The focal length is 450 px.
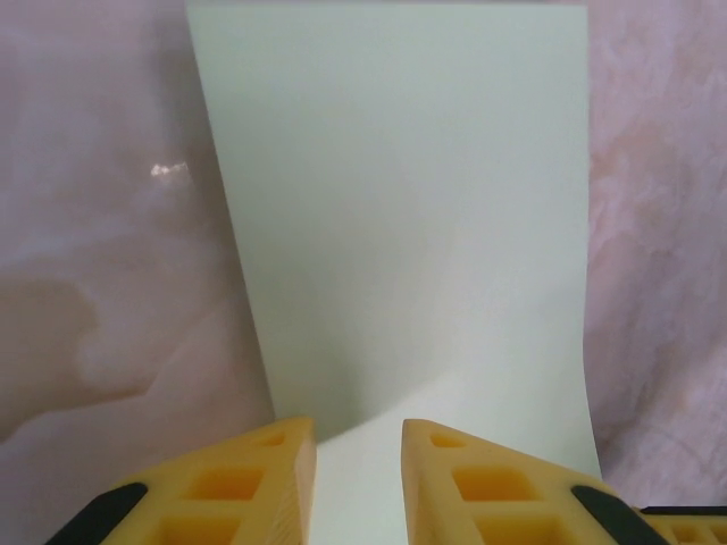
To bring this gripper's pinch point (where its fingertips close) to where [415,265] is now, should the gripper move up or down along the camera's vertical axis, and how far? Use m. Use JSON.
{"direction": "up", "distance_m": 0.037}

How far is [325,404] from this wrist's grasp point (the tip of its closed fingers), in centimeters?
1.3

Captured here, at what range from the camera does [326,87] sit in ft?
0.29

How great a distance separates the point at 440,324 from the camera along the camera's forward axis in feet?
0.39

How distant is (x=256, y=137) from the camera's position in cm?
8.2

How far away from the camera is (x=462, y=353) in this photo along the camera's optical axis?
0.408 ft

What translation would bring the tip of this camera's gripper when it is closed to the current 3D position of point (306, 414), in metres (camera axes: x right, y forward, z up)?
(-0.012, 0.008, 0.003)

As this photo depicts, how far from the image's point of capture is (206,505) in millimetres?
59

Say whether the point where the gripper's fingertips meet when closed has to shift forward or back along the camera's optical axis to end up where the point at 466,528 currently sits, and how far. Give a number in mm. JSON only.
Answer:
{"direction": "back", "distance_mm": 39}

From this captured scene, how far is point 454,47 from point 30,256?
0.311 ft

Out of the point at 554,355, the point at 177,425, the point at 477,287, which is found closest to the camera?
the point at 177,425

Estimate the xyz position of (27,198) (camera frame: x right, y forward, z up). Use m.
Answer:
(-0.050, 0.067, 0.012)

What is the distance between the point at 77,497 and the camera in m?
0.08

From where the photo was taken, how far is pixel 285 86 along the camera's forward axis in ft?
0.27

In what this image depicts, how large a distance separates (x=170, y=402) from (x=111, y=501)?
1.08 inches

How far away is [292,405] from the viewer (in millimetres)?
99

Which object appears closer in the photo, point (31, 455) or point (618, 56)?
point (31, 455)

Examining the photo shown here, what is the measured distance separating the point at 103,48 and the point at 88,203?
24 millimetres

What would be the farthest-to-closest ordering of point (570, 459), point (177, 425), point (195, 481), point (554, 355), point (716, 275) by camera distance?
point (716, 275)
point (570, 459)
point (554, 355)
point (177, 425)
point (195, 481)

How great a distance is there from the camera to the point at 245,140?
0.08 meters

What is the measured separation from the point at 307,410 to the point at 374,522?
4.4cm

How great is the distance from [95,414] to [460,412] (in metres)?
0.09

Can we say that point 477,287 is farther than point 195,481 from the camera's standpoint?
Yes

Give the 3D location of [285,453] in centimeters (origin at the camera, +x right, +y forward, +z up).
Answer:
(-1.2, 7.4, -2.9)

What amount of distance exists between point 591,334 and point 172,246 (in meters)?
0.15

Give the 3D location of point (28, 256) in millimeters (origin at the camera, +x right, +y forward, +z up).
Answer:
(-51, 69, 3)
